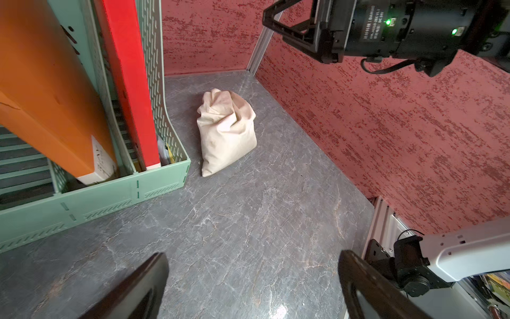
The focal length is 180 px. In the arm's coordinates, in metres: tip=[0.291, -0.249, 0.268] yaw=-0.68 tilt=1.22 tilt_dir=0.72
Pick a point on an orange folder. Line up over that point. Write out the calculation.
Orange folder: pixel (52, 111)
Spot straight below the gripper: (181, 301)
Gap right in the image ≈ -0.180 m
Gap up in the image ≈ 0.126 m
Image right, in the arm's axes = (cos(yaw), sin(yaw)) = (cos(-0.68), sin(-0.68)) = (0.778, -0.629)
Image up, in the arm's axes = (-sin(yaw), cos(yaw)) = (0.629, 0.778)
Move = gap right × image right + gap up × image up = -0.180 × (0.778, -0.629) + 0.126 × (0.629, 0.778) = (-0.061, 0.211) m
Goal = tip + move = (0.291, -0.249) + (-0.061, 0.211) = (0.230, -0.038) m
Length of the move = √((-0.061)² + 0.211²) = 0.220 m
Lined up before the move (within 0.02 m)? 0.220 ≥ 0.02, so no
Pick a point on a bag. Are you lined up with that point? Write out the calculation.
Bag: pixel (227, 114)
Spot straight below the gripper: (181, 301)
Gap right in the image ≈ 0.007 m
Gap up in the image ≈ 0.306 m
Image right, in the arm's axes = (cos(yaw), sin(yaw)) = (cos(-0.68), sin(-0.68)) = (0.778, -0.629)
Image up, in the arm's axes = (-sin(yaw), cos(yaw)) = (0.629, 0.778)
Move = gap right × image right + gap up × image up = 0.007 × (0.778, -0.629) + 0.306 × (0.629, 0.778) = (0.198, 0.234) m
Goal = tip + move = (0.291, -0.249) + (0.198, 0.234) = (0.489, -0.015) m
Length of the move = √(0.198² + 0.234²) = 0.307 m
Lined up (within 0.02 m)? 0.307 ≥ 0.02, so no
